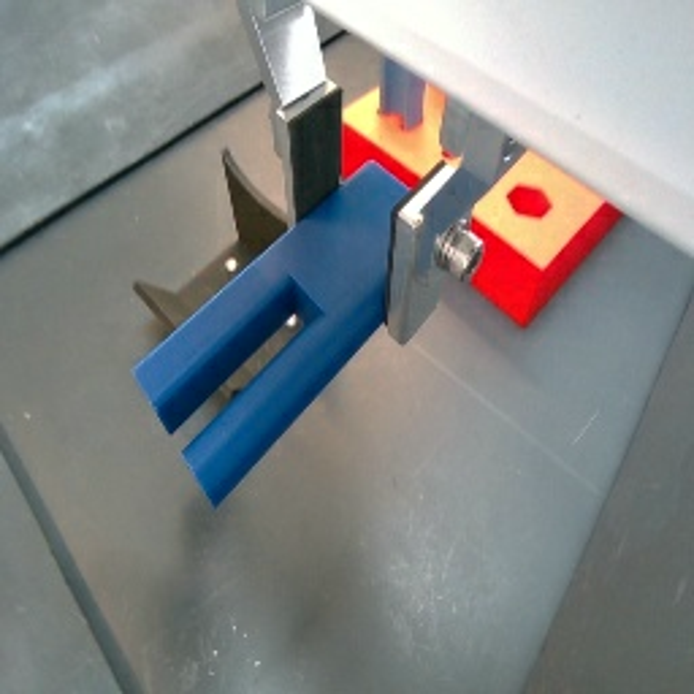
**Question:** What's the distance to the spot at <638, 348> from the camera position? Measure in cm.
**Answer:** 32.4 centimeters

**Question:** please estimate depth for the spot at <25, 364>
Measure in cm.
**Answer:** 33.8 centimeters

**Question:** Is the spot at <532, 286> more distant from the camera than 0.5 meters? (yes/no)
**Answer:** No

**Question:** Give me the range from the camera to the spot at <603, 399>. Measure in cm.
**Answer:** 30.3 centimeters

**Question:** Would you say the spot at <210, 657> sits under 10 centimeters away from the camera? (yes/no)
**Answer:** No

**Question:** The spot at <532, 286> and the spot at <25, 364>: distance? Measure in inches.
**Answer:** 15.7 inches

